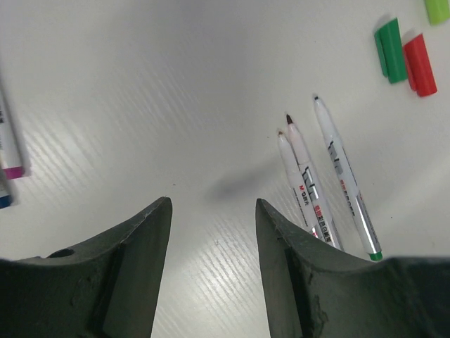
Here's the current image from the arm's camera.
Question: right or left: where does the green cap near [377, 255] have to go to get to the magenta cap near [11, 172]?
Answer: Left

Question: In the camera's frame, what displacement brings the green cap near [377, 255] to where the pen near [355, 202] is? Give left/right, up/down and forward/back.
Answer: Left 0.8 inches, then up 1.6 inches, then back 0.2 inches

Question: quick one: in the image, would the magenta cap near [11, 172] go down or up to get to the green cap near [377, 255]?
Answer: Down

Question: Will moving the gripper forward by 3 inches overshoot the magenta cap near [11, 172] at the fingertips? (yes/no)
Answer: Yes

